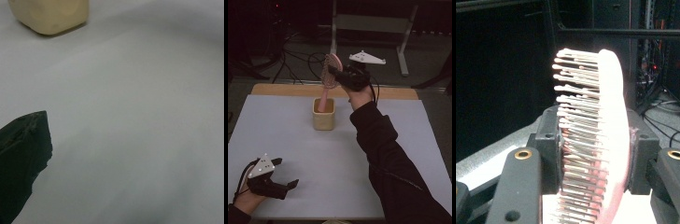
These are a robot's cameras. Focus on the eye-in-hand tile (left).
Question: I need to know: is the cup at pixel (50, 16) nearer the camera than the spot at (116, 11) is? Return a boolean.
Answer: true

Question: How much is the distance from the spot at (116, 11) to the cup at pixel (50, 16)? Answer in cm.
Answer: 12.5cm

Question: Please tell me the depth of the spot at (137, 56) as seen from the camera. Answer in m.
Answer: 0.247m

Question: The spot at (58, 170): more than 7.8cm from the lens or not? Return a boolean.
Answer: true

